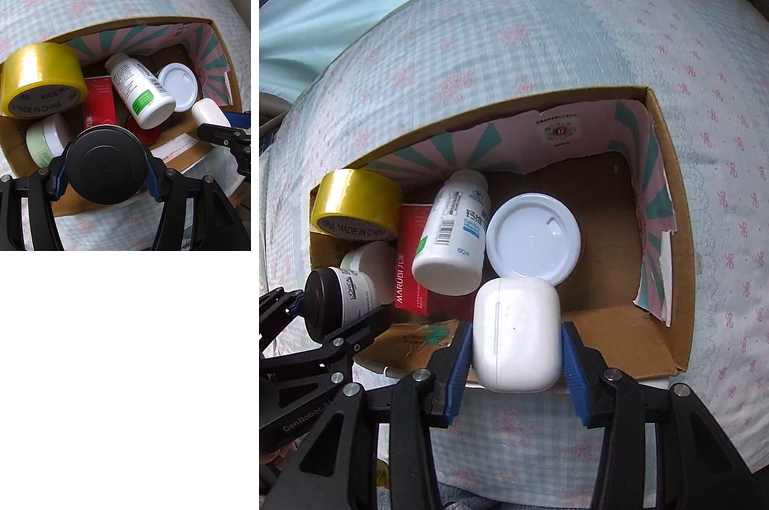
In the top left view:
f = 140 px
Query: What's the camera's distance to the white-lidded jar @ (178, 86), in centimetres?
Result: The estimated depth of the white-lidded jar @ (178, 86) from the camera is 18 centimetres.
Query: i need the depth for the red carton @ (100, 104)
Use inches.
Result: From where the picture was taken, the red carton @ (100, 104) is about 6 inches away.
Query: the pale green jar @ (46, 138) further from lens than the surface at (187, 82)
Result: No
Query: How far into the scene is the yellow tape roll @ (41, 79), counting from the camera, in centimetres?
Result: The camera sees the yellow tape roll @ (41, 79) at a depth of 9 centimetres.
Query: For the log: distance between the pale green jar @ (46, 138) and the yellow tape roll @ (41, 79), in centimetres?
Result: Measured in 3D, the distance from the pale green jar @ (46, 138) to the yellow tape roll @ (41, 79) is 7 centimetres.
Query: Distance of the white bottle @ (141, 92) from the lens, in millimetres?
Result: The distance from the camera to the white bottle @ (141, 92) is 136 millimetres.
